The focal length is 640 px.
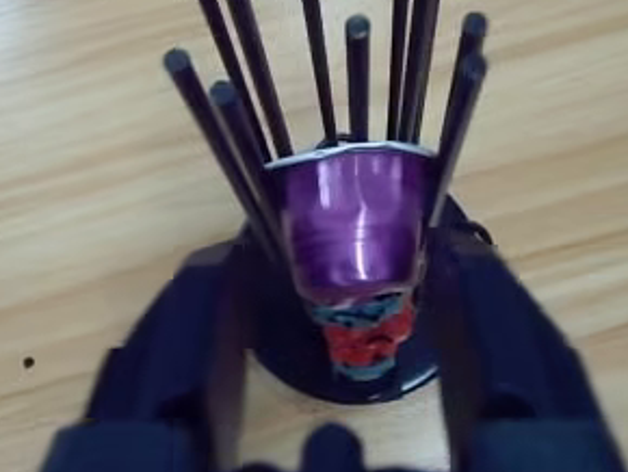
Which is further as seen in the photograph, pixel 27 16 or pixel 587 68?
pixel 27 16

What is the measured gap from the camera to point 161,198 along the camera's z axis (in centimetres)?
30.3

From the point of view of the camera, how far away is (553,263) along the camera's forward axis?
11.08 inches

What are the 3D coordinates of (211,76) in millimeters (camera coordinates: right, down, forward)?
(-50, -77, 321)

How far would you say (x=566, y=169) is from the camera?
0.966 feet

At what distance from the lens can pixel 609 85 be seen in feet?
1.004

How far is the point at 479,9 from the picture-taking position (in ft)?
1.060

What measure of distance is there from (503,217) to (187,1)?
19.1cm

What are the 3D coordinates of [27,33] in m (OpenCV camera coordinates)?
(-0.145, -0.102, 0.336)

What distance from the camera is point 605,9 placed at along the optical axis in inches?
12.54

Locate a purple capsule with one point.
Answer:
(358,213)

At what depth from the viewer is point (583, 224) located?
0.286 meters

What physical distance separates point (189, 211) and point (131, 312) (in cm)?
5.3

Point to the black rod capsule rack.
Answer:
[312,7]

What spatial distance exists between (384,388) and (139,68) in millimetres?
196

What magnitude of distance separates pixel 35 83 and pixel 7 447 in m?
0.174

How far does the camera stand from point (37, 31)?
336 millimetres
